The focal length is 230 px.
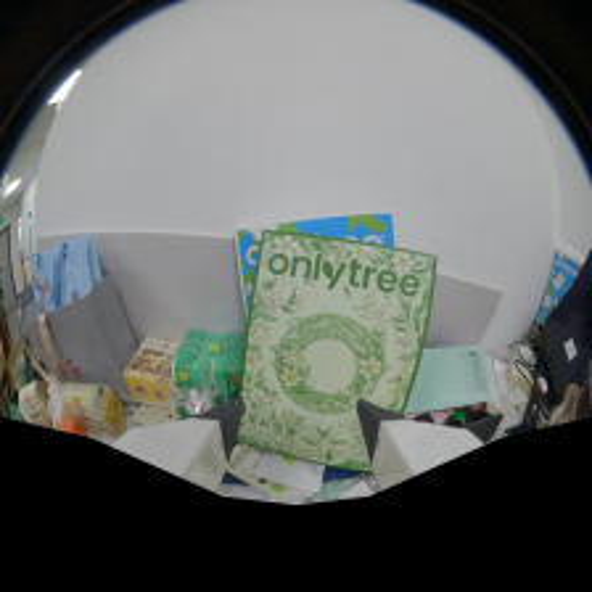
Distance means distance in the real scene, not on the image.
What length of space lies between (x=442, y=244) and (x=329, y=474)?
0.415 m

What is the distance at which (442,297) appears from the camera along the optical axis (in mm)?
381

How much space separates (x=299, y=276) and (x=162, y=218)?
228mm

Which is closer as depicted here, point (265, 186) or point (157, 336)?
point (265, 186)

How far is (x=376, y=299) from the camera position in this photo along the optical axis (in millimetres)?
237

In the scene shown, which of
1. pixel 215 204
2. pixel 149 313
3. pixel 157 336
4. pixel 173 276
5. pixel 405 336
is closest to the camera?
pixel 405 336

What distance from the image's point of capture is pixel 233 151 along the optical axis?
0.261 meters

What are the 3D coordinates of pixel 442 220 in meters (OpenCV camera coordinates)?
(0.251, -0.132, 0.322)

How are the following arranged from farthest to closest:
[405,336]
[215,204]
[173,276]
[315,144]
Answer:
[173,276]
[215,204]
[315,144]
[405,336]

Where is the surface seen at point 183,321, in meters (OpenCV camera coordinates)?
(-0.193, 0.040, 0.362)

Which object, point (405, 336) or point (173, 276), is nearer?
point (405, 336)

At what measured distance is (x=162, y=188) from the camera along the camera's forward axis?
0.885ft

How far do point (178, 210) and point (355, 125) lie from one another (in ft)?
0.930

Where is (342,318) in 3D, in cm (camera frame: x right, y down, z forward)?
(5.0, 2.2, 24.5)

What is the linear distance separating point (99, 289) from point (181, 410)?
0.699ft

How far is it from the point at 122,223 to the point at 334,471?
501mm

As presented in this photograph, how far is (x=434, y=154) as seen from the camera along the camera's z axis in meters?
0.268

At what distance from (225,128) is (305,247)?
207mm

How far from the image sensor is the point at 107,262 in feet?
0.984

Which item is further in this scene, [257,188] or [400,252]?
[257,188]

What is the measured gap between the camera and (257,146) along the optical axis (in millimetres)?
260

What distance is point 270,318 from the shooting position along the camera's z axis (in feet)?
0.860

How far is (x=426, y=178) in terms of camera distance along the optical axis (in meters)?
0.288
